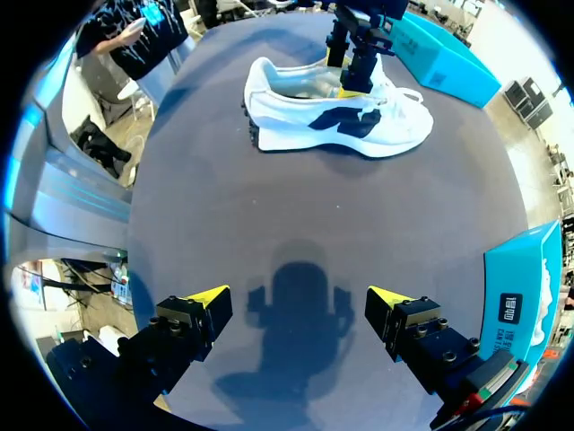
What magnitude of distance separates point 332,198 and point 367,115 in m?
0.118

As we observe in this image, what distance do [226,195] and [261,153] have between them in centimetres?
7.8

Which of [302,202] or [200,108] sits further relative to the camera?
[200,108]

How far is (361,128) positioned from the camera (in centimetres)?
20.9

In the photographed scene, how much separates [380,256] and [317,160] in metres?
0.157

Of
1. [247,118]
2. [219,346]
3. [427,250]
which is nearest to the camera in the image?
[219,346]

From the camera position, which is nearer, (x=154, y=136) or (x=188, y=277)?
(x=188, y=277)

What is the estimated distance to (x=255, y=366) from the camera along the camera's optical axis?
0.197 metres

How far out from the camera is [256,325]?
8.30 inches

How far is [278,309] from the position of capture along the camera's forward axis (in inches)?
8.48

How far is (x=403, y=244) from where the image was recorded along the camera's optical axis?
23.0 cm

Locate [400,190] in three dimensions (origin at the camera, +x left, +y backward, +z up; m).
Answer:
(-0.147, -0.246, 0.044)

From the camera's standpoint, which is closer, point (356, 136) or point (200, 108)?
point (356, 136)

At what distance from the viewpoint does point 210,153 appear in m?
0.263

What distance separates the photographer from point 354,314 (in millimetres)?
212

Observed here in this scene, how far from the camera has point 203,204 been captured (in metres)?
0.245

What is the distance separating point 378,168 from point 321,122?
110 mm

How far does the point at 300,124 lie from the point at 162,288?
0.305 meters

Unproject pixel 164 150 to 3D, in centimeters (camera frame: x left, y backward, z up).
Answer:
(25.2, -26.9, 13.2)

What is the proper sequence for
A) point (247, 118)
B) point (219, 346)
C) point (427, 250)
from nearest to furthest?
point (219, 346) < point (427, 250) < point (247, 118)

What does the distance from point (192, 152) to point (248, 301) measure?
249 mm

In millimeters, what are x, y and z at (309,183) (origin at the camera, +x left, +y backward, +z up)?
(-14, -249, 50)

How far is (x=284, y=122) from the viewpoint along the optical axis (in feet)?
0.679
